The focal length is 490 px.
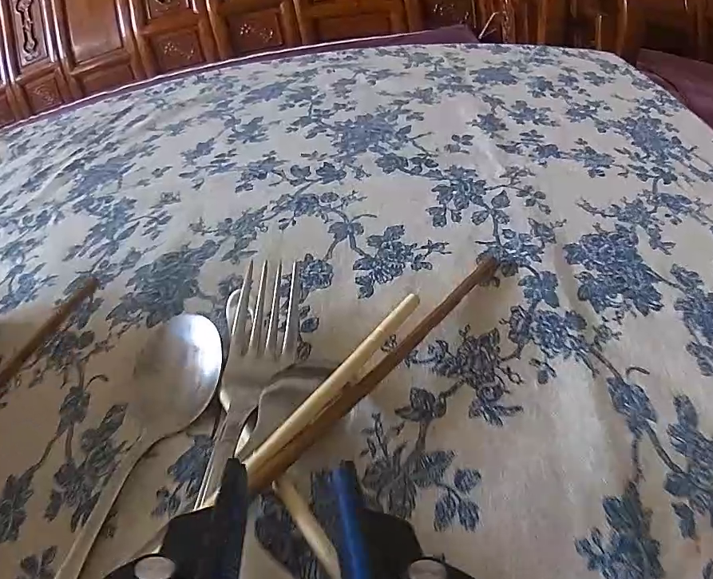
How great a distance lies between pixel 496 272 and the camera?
0.223 meters

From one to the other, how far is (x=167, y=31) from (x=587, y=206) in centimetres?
125.4

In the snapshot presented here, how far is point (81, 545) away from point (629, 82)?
1.955ft

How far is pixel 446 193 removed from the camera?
11.01 inches

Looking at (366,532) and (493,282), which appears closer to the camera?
(366,532)

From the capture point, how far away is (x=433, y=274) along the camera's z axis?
0.226 m

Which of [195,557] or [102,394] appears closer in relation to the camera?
[195,557]

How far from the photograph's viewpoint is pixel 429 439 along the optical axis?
6.33 inches

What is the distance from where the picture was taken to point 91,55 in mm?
1161

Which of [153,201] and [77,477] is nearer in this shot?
[77,477]

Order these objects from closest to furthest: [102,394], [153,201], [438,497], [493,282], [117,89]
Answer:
[438,497]
[102,394]
[493,282]
[153,201]
[117,89]

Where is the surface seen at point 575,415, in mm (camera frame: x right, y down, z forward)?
(80, 42, 161)

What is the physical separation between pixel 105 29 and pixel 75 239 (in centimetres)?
120.1

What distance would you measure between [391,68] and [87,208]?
33.9cm

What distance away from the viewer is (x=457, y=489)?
146 mm

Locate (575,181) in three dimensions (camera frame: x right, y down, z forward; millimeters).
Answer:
(137, -70, 282)

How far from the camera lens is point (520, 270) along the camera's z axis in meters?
0.222

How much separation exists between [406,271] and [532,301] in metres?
0.060

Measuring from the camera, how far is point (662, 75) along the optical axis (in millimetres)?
730

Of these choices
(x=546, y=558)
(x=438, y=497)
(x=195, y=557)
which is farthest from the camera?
(x=438, y=497)

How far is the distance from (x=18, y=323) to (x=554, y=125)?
0.395 meters

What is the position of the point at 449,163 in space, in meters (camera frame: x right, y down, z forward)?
(0.061, -0.082, 0.309)

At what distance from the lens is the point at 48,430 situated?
176 millimetres
